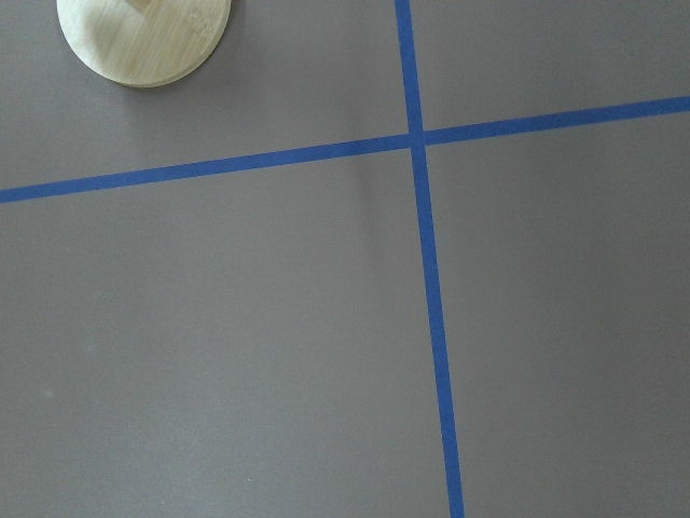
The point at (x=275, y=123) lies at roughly 357 millimeters from the camera.
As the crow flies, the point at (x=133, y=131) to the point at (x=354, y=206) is 173 millimeters.
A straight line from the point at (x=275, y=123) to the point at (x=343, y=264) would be 112 millimeters long.
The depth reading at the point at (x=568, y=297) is 342 millimeters.
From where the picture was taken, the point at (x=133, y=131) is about 370 millimeters away.
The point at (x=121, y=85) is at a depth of 368 millimeters.
